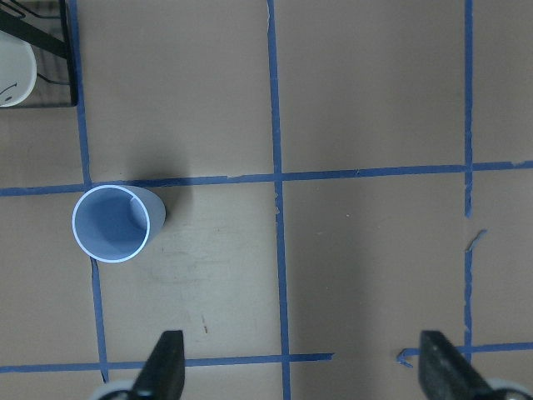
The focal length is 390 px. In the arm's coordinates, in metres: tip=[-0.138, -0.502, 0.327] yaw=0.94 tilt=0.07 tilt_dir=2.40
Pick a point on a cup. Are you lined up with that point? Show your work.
Cup: at (117, 218)
Going straight down, the gripper lands at: (278, 234)
Offset right in the picture ≈ -0.198 m
Offset up in the picture ≈ 0.025 m
Picture right, in the arm's axes = (cos(yaw), sin(yaw)) = (cos(0.94), sin(0.94)) = (0.590, 0.808)
Picture up, in the arm's axes = (-sin(yaw), cos(yaw)) = (-0.808, 0.590)
Move = offset right × picture right + offset up × picture up = -0.198 × (0.590, 0.808) + 0.025 × (-0.808, 0.590) = (-0.137, -0.145) m
New position = tip + move = (-0.138, -0.502) + (-0.137, -0.145) = (-0.275, -0.647) m
Length of the move = √((-0.137)² + (-0.145)²) = 0.199 m
Lined up (within 0.02 m)? 0.199 ≥ 0.02, so no
